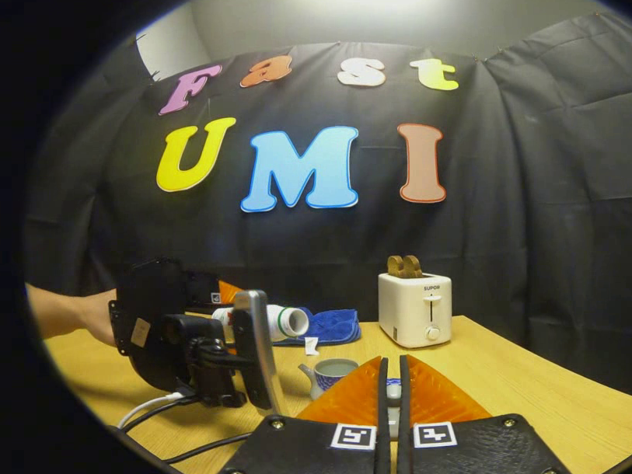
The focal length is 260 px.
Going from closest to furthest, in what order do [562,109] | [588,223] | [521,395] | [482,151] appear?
1. [521,395]
2. [588,223]
3. [562,109]
4. [482,151]

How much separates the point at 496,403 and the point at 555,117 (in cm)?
83.7

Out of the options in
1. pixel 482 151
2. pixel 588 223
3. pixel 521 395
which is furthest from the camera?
pixel 482 151

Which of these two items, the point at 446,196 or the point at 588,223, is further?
the point at 446,196

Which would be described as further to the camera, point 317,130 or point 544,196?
point 317,130

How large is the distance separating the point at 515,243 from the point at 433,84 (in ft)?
2.719

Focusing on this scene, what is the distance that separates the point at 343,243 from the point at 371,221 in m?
0.109

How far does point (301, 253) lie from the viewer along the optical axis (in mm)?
728

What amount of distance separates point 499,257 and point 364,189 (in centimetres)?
47.2

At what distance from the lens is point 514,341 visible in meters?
0.459

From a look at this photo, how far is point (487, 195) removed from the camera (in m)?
0.638

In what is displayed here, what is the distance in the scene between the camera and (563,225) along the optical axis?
1.243ft

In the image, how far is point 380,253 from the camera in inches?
27.72

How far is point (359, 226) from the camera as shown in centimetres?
71.4

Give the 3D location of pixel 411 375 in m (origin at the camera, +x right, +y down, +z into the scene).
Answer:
(0.041, 0.075, 0.094)

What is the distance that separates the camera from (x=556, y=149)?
1.310 feet

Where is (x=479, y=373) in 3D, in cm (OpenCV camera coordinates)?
(23.5, 24.3, 26.5)

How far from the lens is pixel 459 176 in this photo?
2.301ft

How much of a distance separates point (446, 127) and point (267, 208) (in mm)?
705

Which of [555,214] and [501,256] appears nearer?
[555,214]

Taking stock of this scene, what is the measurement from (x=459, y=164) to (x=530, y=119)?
1.093 feet

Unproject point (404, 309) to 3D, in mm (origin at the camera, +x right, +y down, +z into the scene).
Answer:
(165, 159, 434)

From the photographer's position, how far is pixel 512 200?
56.0cm
